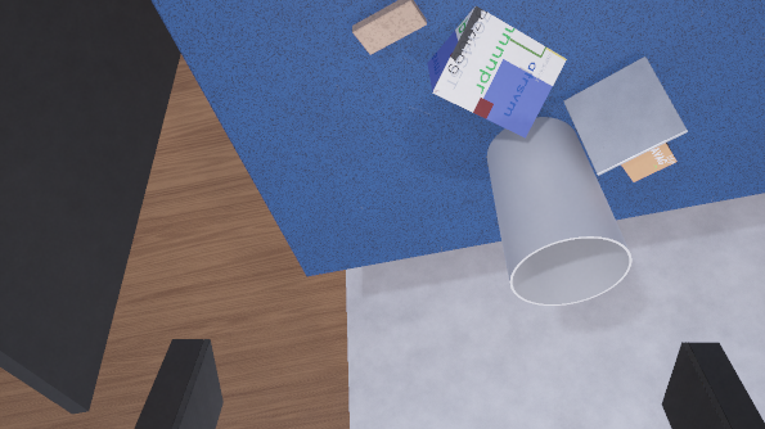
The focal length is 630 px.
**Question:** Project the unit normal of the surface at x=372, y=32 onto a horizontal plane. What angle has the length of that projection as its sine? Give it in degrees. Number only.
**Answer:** 1

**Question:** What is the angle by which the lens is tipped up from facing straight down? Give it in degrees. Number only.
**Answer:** 51

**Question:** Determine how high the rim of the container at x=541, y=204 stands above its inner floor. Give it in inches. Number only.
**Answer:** 5.7

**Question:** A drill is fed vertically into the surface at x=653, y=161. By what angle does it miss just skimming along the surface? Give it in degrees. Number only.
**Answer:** 90

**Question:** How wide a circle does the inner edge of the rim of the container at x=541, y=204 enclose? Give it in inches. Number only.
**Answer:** 3.9

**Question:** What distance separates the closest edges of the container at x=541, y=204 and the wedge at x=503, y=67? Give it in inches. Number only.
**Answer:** 0.6

